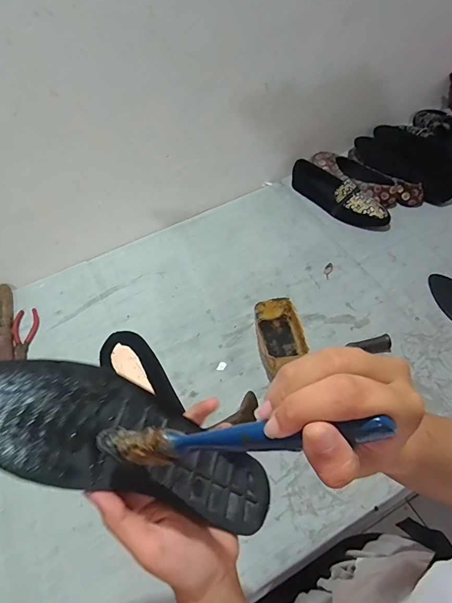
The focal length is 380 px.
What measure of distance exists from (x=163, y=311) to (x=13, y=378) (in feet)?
1.608

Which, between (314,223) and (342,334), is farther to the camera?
(314,223)

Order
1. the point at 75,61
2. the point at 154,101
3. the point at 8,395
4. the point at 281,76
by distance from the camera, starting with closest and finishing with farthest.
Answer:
the point at 8,395 < the point at 75,61 < the point at 154,101 < the point at 281,76

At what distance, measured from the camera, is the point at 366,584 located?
34.9 centimetres

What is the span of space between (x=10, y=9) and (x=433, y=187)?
2.788 feet

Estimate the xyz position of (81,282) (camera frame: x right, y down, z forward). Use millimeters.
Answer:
(-305, -39, 793)

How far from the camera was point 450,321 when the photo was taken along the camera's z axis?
2.200 ft

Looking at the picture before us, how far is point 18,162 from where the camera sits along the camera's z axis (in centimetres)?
63.9

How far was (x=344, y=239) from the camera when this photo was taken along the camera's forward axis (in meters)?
0.811

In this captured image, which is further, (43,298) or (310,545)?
(43,298)

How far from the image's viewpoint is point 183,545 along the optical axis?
23.6cm

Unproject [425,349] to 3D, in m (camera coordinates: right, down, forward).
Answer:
(0.341, 0.083, 0.642)

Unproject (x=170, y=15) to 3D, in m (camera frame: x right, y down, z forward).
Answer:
(-0.086, -0.447, 0.596)

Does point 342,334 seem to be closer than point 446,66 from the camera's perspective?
Yes

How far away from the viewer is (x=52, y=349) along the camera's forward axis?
700 mm

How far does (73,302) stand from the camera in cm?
76.8

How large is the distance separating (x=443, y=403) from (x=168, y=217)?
645 millimetres

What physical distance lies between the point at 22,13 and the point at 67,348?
50.8 centimetres

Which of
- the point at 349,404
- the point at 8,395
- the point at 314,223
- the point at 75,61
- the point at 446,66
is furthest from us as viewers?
the point at 446,66

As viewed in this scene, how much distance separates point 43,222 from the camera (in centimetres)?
72.7

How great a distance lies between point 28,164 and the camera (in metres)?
0.650

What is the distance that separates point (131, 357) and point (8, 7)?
0.481m

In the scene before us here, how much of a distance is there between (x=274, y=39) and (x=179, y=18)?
7.24 inches
